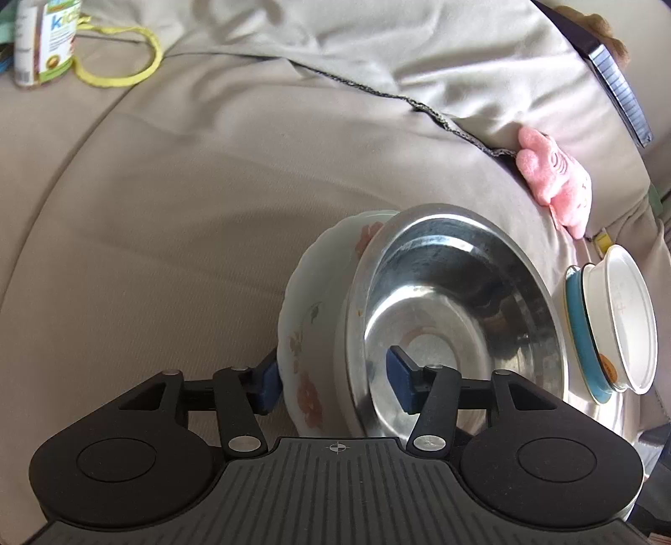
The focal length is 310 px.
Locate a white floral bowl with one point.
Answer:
(315,318)

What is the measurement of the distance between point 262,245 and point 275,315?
0.159ft

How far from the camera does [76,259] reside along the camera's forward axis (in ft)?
0.489

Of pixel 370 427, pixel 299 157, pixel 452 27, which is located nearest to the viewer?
pixel 370 427

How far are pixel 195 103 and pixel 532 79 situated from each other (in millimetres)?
499

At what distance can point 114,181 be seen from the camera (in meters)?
0.181

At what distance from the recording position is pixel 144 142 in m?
0.205

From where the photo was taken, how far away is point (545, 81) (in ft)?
1.196

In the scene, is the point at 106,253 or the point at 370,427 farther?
the point at 106,253

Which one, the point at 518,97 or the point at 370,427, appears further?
the point at 518,97

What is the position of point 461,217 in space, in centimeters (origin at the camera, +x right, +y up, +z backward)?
(6.6, 3.1, -15.4)

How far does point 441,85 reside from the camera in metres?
0.386

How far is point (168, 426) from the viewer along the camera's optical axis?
6.2 cm

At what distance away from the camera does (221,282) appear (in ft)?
0.591

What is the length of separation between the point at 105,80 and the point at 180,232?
0.232m

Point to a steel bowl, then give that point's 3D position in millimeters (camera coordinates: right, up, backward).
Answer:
(462, 310), at (82, -22, -193)

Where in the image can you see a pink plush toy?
(554, 176)

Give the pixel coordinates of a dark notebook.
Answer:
(612, 80)

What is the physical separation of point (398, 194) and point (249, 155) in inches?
5.32

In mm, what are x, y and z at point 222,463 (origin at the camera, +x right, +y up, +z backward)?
(-25, -41, -57)

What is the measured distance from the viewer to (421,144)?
1.119 ft
